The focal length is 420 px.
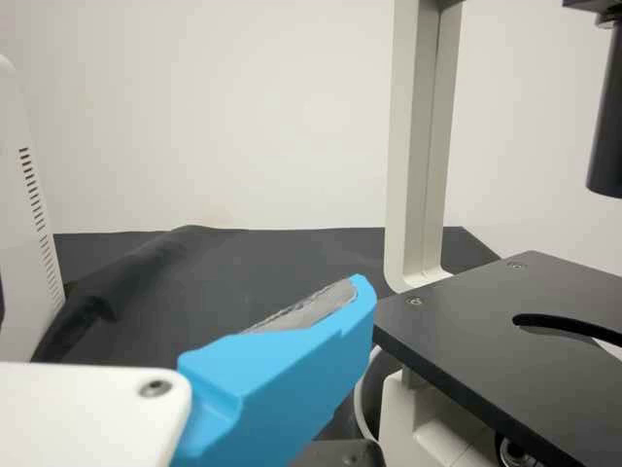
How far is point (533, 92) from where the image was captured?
0.918 metres

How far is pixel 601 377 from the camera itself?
0.632 feet

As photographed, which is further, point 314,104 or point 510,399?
point 314,104

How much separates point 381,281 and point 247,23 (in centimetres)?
64.4

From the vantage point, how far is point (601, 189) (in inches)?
7.68

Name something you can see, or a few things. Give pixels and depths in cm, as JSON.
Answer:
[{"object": "stage", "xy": [486, 322], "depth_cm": 24.2}]

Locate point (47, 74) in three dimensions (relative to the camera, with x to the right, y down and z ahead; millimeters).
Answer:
(-626, -374, 1014)

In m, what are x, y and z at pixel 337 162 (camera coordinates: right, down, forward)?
(0.063, -0.169, 1.024)

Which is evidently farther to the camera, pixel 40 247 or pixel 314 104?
pixel 314 104

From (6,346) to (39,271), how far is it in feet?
0.371

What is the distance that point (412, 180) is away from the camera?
30.5 centimetres

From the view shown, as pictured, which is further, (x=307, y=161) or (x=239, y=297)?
(x=307, y=161)

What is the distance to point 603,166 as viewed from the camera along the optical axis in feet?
0.632

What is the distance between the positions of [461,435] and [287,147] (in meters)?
0.832

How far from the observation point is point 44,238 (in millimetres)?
581

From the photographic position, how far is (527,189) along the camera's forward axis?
3.215 ft

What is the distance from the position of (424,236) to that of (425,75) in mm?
116

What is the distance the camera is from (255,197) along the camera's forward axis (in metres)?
1.066
